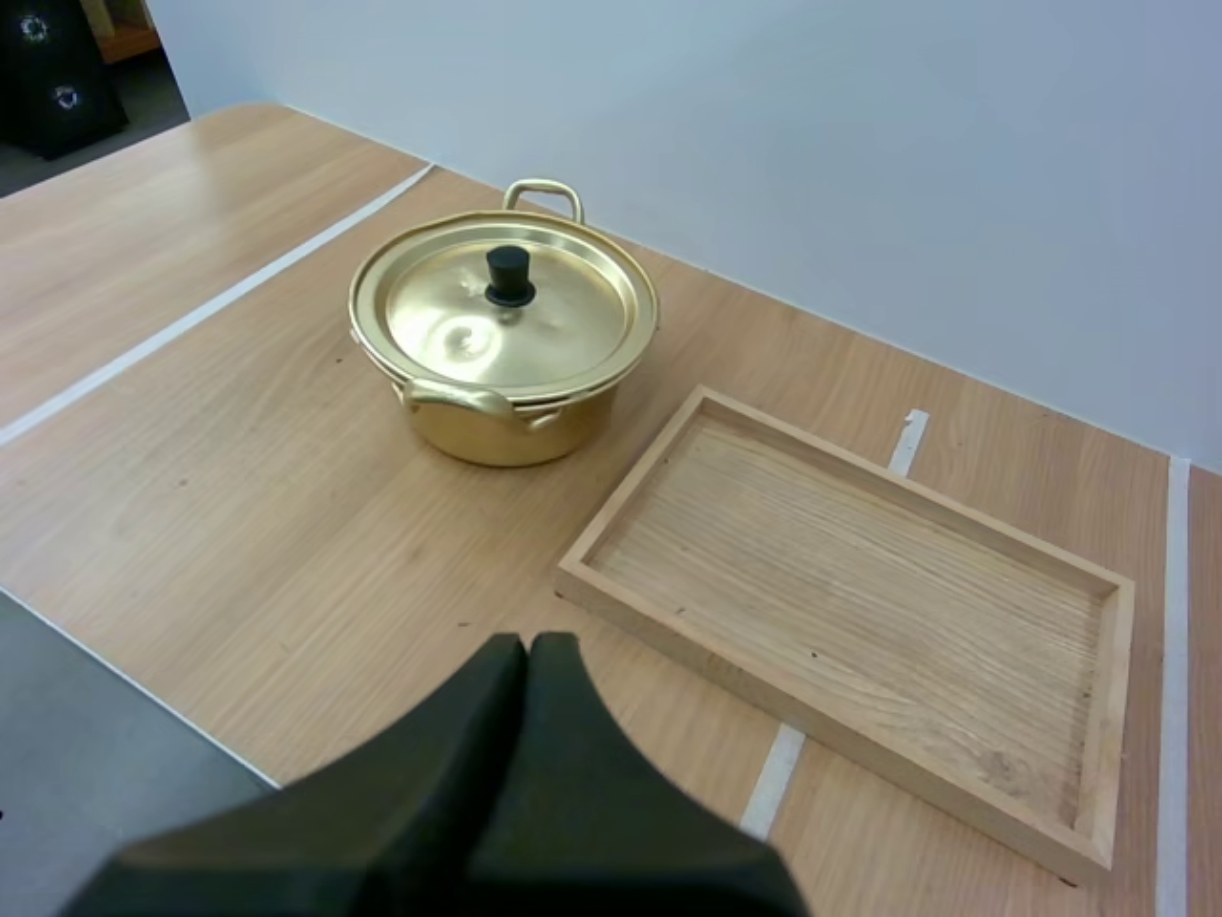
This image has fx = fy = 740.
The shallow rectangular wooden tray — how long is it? close to 0.259m
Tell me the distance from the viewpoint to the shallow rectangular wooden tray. Approximately 0.388m.
